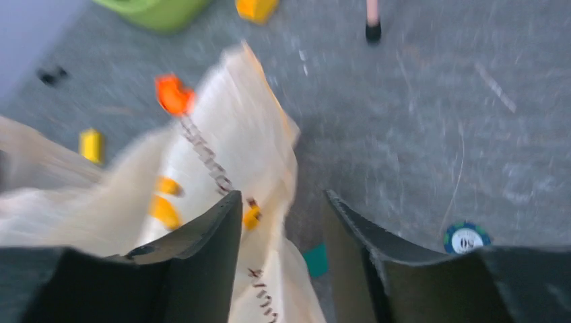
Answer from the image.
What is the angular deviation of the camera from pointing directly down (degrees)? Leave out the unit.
25
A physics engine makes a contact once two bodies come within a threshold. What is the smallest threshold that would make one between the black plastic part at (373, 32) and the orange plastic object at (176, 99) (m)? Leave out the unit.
0.245
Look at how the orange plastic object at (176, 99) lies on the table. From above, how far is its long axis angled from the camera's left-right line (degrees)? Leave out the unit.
44
